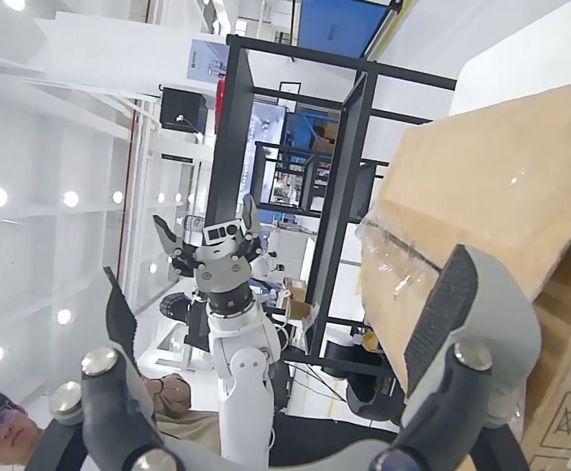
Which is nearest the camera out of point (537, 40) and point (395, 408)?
point (537, 40)
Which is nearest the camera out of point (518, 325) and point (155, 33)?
point (518, 325)
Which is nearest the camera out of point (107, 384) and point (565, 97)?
point (107, 384)
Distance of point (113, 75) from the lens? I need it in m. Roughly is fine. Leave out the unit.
3.38
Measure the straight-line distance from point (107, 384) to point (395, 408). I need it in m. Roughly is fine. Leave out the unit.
1.42
